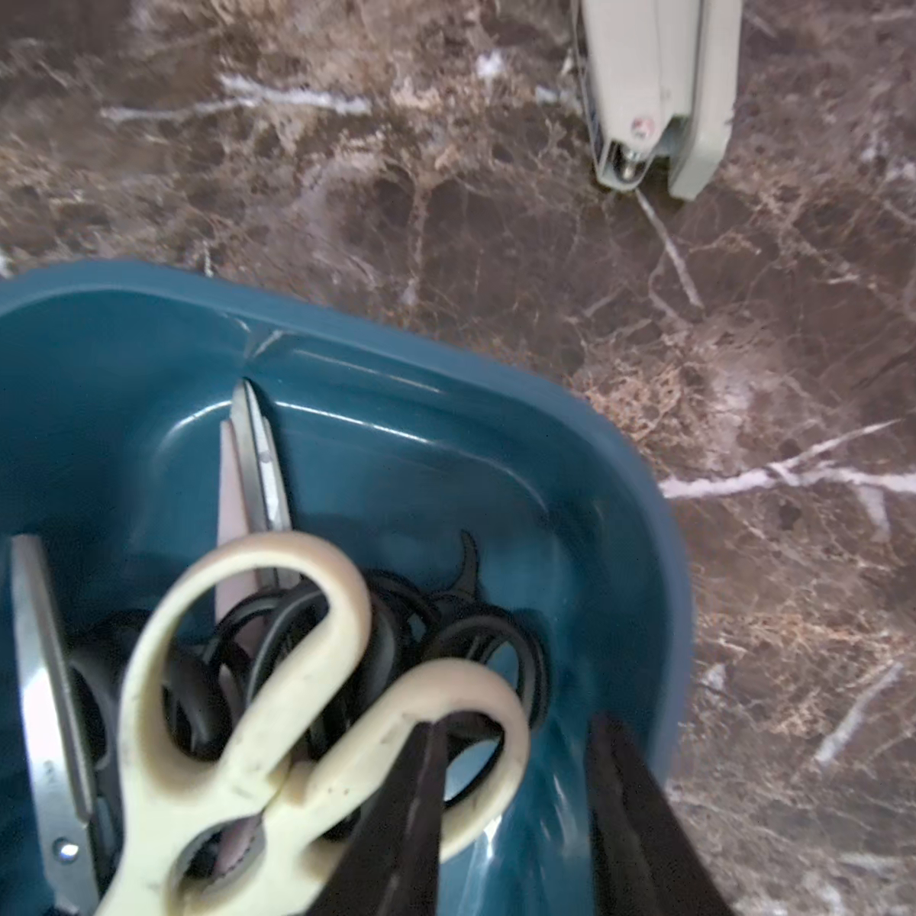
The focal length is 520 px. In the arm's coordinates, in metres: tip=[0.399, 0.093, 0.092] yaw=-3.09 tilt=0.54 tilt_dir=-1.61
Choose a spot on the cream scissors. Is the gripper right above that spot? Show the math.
Cream scissors: at (185, 796)
Spot straight below the gripper: (524, 712)
Offset right in the picture ≈ -0.074 m
Offset up in the picture ≈ -0.017 m
Picture right, in the arm's axes = (cos(yaw), sin(yaw)) = (cos(-3.09), sin(-3.09)) = (-0.999, -0.052)
Picture up, in the arm's axes = (-sin(yaw), cos(yaw)) = (0.052, -0.999)
Move = offset right * picture right + offset up * picture up = -0.074 * (-0.999, -0.052) + (-0.017) * (0.052, -0.999) = (0.073, 0.021) m
Target = tip + move = (0.399, 0.093) + (0.073, 0.021) = (0.472, 0.114) m
Distance to move = sqrt(0.073^2 + 0.021^2) = 0.076 m
Lined up (within 0.02 m)? 0.076 >= 0.02, so no
